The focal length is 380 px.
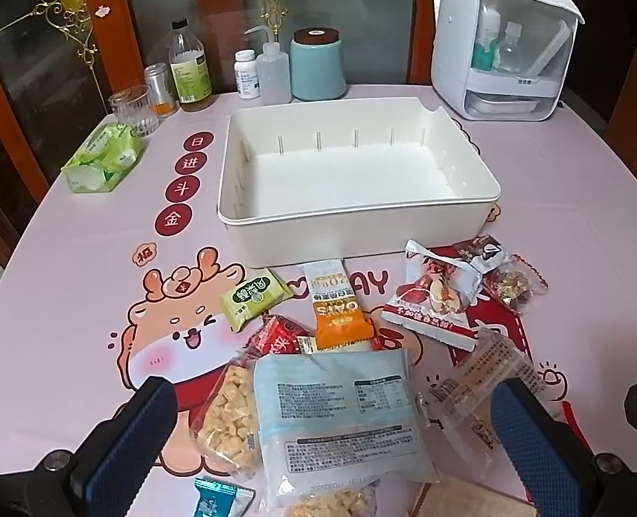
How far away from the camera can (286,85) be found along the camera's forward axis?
0.685 m

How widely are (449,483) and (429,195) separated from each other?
14.78 inches

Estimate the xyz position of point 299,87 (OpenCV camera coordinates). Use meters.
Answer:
(-0.039, -0.333, 0.691)

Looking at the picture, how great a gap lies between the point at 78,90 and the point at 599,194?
3.816ft

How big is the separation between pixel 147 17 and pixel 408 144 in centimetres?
60.8

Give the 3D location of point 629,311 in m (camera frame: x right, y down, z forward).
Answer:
(0.411, 0.065, 0.376)

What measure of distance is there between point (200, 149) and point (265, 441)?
1.670 ft

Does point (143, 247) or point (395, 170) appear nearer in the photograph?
point (143, 247)

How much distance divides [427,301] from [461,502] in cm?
19.1

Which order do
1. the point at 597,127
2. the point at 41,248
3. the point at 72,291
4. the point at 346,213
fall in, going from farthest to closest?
the point at 597,127, the point at 41,248, the point at 72,291, the point at 346,213

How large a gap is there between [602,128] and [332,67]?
8.568 ft

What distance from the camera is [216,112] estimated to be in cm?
70.3

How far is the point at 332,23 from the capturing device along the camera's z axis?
69.2 cm

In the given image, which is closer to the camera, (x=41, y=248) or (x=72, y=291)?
(x=72, y=291)

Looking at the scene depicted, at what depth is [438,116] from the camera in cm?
53.0

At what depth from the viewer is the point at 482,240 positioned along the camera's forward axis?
1.426 feet

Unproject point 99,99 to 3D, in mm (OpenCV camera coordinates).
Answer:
(-555, -406, 785)

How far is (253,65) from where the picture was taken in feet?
2.204

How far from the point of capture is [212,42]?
0.699 m

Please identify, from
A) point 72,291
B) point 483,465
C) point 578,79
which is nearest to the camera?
point 483,465

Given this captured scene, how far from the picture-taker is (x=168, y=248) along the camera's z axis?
1.541 feet

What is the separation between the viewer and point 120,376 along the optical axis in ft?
1.165
